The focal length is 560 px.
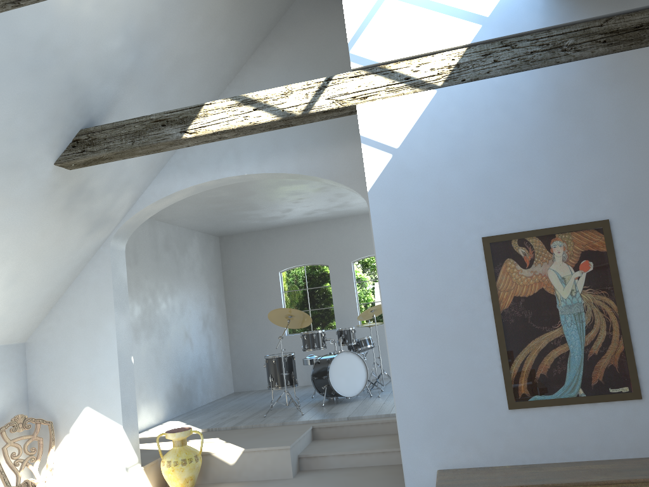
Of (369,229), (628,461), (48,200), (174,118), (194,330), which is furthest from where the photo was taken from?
(369,229)

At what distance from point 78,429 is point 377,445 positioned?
2977 mm

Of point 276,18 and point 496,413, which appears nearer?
point 496,413

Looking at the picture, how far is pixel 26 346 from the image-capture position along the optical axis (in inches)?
221

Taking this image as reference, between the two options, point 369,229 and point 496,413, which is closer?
point 496,413

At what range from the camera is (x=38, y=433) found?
5.49m

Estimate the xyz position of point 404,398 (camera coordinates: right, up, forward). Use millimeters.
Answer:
(497, -968, 3511)

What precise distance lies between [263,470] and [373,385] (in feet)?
9.58

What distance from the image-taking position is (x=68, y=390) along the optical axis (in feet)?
17.9

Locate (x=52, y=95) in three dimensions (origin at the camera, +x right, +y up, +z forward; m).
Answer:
(-1.85, 1.01, 3.82)

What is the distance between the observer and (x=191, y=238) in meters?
9.64

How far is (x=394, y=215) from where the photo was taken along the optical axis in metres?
3.64

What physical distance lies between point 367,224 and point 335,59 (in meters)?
5.25

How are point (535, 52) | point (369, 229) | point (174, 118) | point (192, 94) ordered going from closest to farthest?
point (535, 52)
point (174, 118)
point (192, 94)
point (369, 229)

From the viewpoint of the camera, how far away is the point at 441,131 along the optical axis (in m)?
3.62

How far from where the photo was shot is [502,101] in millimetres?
3552

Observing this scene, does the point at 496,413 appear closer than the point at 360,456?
Yes

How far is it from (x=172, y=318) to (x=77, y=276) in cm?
316

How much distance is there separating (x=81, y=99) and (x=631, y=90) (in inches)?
144

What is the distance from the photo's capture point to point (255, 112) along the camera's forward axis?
3.94m

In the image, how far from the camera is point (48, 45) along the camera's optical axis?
3.54 metres

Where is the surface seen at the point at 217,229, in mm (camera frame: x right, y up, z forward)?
(-1912, 243, 10004)

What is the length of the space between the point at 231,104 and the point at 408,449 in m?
2.60
